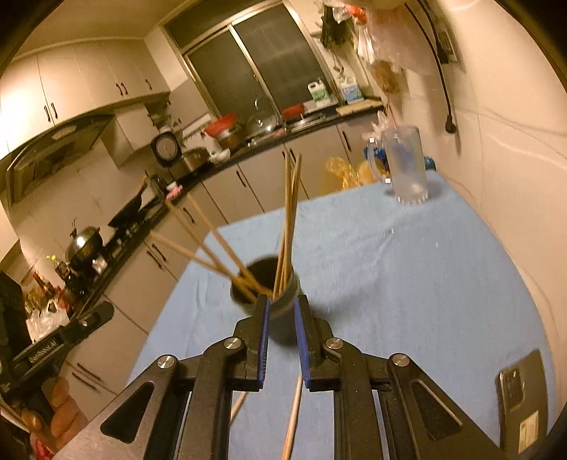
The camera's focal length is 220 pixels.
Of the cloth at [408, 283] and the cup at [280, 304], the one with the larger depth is the cloth.
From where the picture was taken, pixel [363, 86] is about 116.7 centimetres away.
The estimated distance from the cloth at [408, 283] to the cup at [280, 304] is 18.3 centimetres.
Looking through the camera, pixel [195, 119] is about 173.0 centimetres away.
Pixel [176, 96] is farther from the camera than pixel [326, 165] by 85.5 centimetres.
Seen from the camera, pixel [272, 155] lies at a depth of 137.9 centimetres.
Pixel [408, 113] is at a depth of 70.9 centimetres.
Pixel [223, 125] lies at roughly 157.7 centimetres from the camera.
